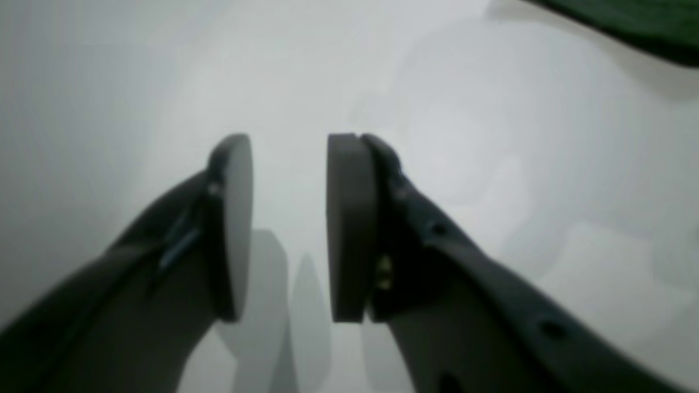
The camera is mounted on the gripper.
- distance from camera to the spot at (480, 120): 18.2 cm
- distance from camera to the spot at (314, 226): 17.0 cm
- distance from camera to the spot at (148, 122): 17.6 cm
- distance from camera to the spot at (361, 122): 18.0 cm
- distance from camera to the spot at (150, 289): 7.1 cm
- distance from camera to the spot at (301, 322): 16.2 cm
